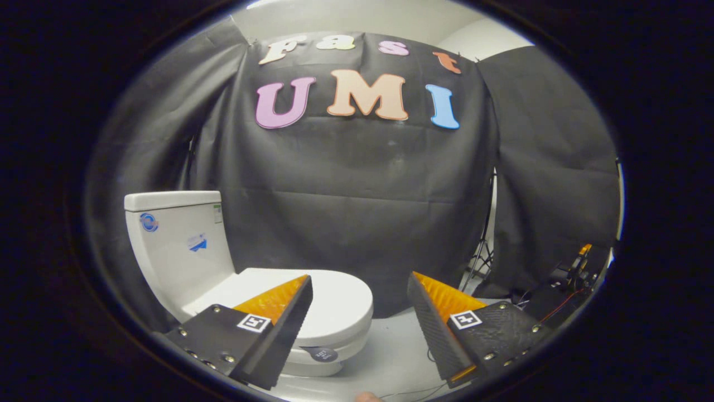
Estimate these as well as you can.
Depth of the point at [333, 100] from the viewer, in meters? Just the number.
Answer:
0.686
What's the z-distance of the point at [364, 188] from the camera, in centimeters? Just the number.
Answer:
72.8
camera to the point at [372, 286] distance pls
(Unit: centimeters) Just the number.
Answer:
77.0
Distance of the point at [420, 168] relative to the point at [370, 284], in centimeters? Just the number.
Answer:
62.8
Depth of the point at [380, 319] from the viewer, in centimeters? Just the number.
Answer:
75.1
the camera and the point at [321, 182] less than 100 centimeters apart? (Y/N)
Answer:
Y
